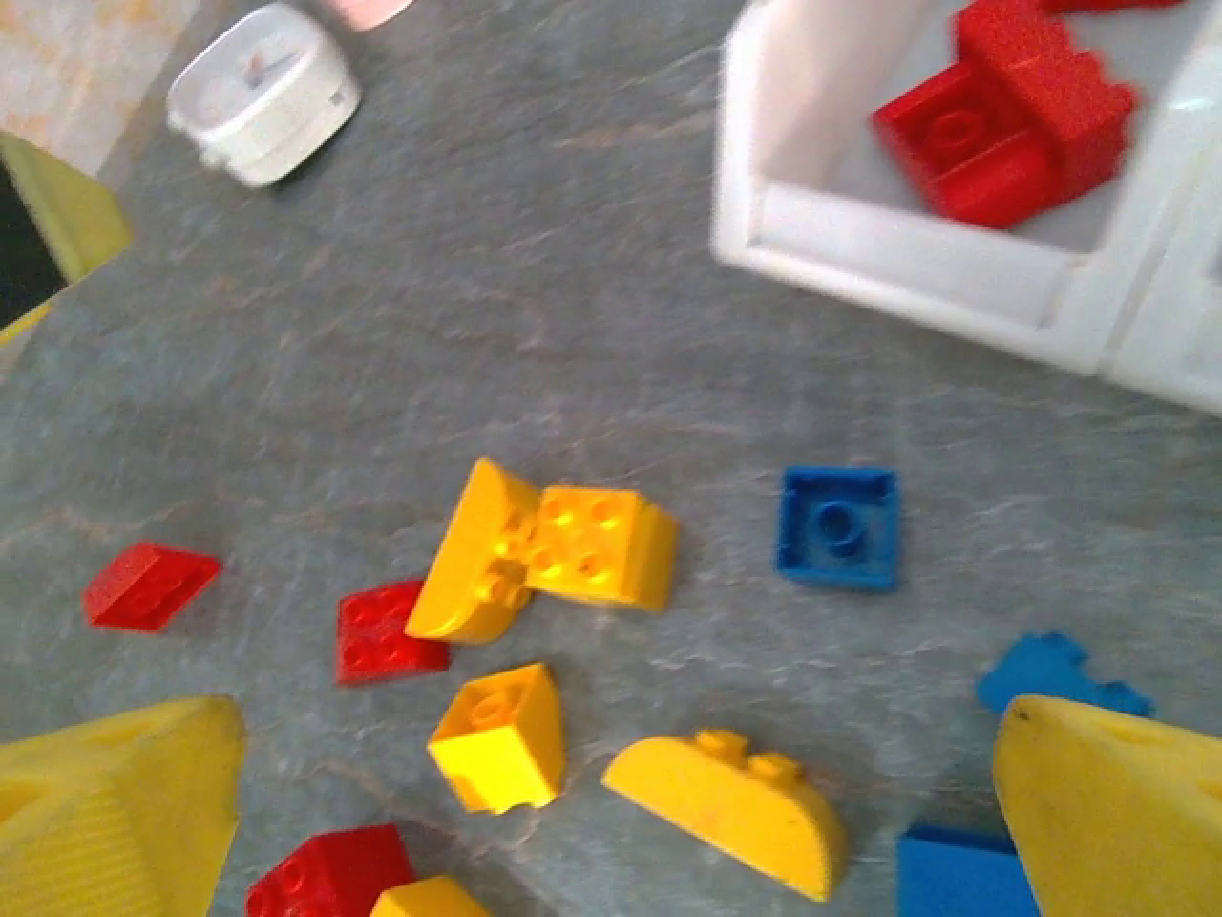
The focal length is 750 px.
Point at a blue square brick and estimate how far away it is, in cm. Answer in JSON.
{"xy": [837, 526], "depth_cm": 21.7}
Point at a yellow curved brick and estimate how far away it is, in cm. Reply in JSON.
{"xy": [726, 803], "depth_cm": 19.0}
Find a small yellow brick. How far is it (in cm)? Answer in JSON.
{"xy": [497, 736], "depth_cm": 22.5}
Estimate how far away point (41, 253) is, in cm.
17.0
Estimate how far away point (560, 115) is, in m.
0.349
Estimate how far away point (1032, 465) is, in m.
0.215
